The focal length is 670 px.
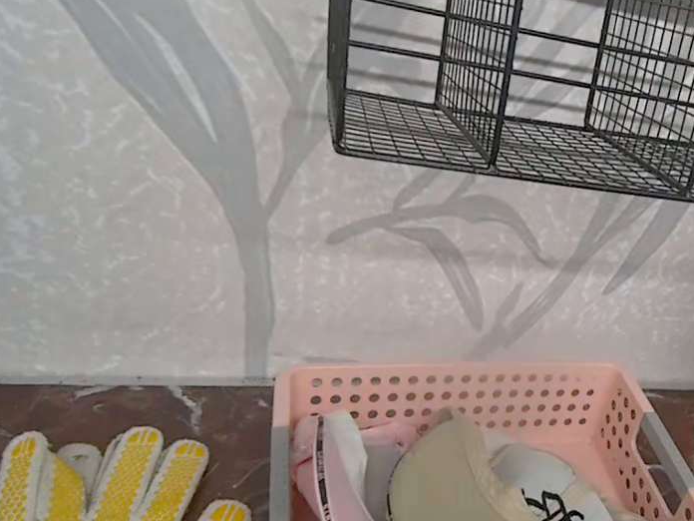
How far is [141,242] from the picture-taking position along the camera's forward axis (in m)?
0.621

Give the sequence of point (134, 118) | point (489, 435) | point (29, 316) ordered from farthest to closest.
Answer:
point (29, 316), point (134, 118), point (489, 435)

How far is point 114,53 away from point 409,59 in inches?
8.07

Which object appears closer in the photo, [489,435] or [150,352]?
[489,435]

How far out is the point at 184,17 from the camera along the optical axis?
54.2cm

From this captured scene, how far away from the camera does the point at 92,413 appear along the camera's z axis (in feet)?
2.010

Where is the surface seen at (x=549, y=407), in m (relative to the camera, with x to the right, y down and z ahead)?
(0.181, 0.124, 0.574)

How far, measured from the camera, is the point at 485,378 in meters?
0.557

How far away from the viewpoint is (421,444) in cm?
44.3

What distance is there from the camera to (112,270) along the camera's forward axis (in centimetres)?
63.2

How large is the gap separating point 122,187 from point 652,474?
19.19 inches

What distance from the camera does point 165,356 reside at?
67.1cm

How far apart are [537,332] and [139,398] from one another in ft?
1.192

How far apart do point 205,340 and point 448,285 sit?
221 millimetres

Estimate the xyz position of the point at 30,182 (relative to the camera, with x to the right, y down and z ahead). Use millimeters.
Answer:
(-220, -52, 598)

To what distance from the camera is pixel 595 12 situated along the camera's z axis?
1.742 ft

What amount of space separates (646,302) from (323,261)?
0.335 meters

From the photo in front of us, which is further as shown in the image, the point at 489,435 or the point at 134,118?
the point at 134,118

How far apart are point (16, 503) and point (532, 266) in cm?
43.0

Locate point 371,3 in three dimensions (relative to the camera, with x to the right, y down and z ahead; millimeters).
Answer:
(24, -173, 514)

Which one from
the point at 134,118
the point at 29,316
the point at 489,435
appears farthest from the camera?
the point at 29,316

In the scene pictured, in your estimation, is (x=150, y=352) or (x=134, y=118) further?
(x=150, y=352)

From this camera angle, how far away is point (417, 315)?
66.0 cm
